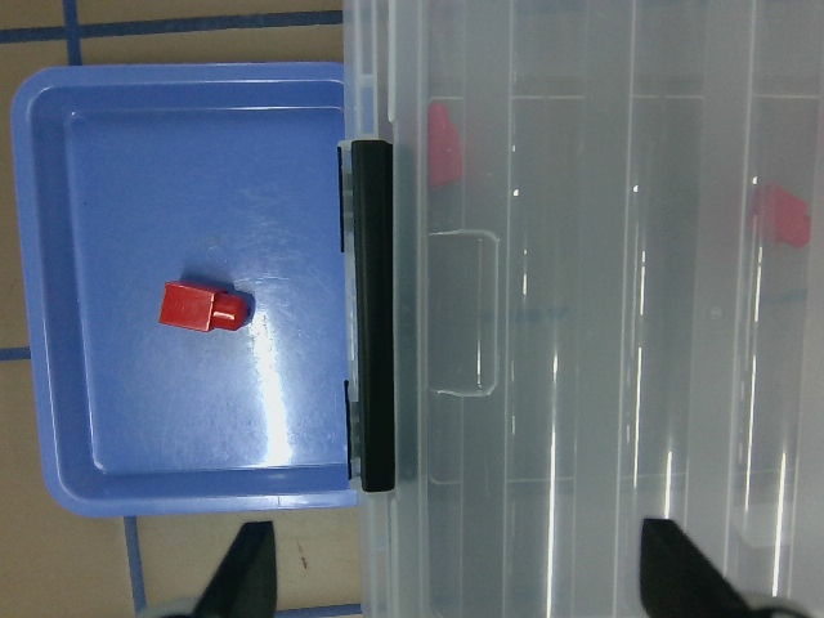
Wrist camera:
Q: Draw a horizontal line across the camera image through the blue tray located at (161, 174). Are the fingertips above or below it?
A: The fingertips appear below the blue tray located at (161, 174) in the camera image.
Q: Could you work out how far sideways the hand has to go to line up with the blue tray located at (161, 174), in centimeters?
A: 20.7 cm to the left to line up with the blue tray located at (161, 174).
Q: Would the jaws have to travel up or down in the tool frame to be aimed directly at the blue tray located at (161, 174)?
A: In the end effector's frame, pointing straight at the blue tray located at (161, 174) requires the gripper to move up.
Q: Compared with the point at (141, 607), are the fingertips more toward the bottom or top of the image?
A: The fingertips are nearer the top of the image than the point at (141, 607).
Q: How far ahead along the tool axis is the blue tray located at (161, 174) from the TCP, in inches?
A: 12.2 in along the approach axis.
